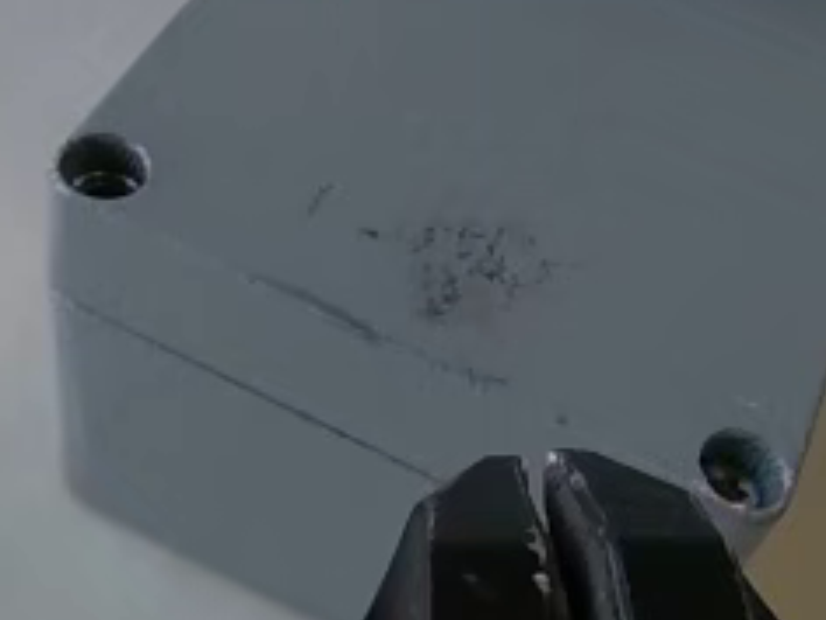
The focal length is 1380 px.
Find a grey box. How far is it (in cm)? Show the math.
Pixel: (204, 450)
Opposite edges: (113, 87), (818, 405)
Apparent size = sqrt((818 - 113)**2 + (405 - 87)**2) = 773 px
Real size ~ 7.2 cm
Depth = focal length * real size / apparent size = 1380 * 7.2 / 773 = 12.9 cm
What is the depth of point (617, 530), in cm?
8.1
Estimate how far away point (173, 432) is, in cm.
14.2
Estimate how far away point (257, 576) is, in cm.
15.7
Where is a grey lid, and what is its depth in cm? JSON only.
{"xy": [512, 82], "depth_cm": 14.1}
